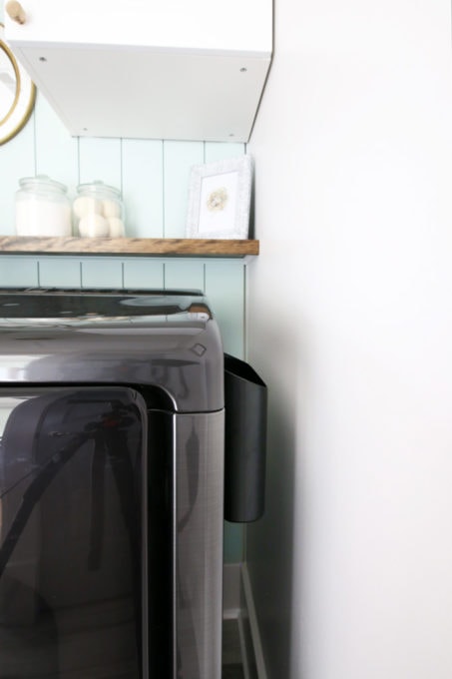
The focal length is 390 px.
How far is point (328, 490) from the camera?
0.48 m

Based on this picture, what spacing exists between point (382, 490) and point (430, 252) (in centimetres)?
21

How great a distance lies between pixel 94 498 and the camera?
17.6 inches

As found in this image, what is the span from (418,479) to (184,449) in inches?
9.8

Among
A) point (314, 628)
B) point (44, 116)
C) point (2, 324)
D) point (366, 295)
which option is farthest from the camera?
point (44, 116)

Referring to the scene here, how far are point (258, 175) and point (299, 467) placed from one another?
0.74 metres

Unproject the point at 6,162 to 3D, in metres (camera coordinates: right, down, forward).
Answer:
(-0.64, -0.52, 1.13)

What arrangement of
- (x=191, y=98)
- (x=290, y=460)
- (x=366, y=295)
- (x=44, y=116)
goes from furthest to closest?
1. (x=44, y=116)
2. (x=191, y=98)
3. (x=290, y=460)
4. (x=366, y=295)

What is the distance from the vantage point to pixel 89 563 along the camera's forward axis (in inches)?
17.8

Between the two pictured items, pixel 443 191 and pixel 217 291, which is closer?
pixel 443 191

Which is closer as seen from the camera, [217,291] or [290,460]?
[290,460]

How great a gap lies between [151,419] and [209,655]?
0.31 meters

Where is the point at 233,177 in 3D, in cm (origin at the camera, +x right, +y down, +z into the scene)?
(2, -45, 107)

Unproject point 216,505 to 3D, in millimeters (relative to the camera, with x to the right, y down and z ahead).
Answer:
(-12, 202, 467)

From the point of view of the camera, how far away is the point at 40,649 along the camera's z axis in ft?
1.49

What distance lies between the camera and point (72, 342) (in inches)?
16.8

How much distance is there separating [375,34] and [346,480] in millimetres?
434

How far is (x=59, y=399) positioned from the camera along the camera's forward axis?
43cm

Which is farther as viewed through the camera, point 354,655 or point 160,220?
point 160,220

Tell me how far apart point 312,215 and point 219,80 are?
0.54m

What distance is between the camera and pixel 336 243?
17.1 inches

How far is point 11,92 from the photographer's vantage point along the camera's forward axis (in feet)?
3.65

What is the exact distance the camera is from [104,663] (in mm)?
463
